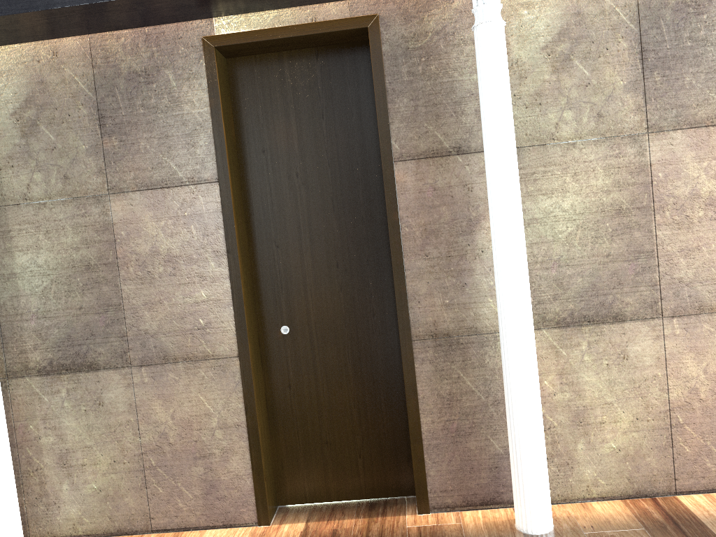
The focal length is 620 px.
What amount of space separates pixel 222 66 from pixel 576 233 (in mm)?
2209

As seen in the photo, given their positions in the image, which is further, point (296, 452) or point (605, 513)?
point (296, 452)

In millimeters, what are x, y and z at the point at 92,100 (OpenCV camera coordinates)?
(-1504, -953, 3516)

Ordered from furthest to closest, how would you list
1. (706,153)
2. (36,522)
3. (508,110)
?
(36,522) → (706,153) → (508,110)

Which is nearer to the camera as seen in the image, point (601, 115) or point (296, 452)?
point (601, 115)

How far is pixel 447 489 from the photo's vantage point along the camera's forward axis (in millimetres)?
3527

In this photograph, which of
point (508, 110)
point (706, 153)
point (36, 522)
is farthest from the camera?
point (36, 522)

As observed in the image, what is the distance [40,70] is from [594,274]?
331 cm

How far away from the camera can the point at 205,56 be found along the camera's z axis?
3.45 meters

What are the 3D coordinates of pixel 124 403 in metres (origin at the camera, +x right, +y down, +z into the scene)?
(-1.36, 0.79, 3.62)

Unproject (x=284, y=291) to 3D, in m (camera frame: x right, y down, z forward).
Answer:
(-0.45, 0.14, 3.75)

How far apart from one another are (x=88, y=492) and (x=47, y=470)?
28cm

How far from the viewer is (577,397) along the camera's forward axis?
345 centimetres

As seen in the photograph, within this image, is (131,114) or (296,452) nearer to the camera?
(131,114)

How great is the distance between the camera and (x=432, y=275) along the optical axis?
345cm

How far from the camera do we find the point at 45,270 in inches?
142

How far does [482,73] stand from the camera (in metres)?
3.11

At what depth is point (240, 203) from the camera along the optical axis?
3.69m

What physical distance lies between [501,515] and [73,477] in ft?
8.18

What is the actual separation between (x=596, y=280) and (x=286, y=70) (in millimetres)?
2140

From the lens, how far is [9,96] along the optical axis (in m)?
3.55

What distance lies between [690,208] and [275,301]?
2386 mm

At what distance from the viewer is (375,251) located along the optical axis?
3.70 m
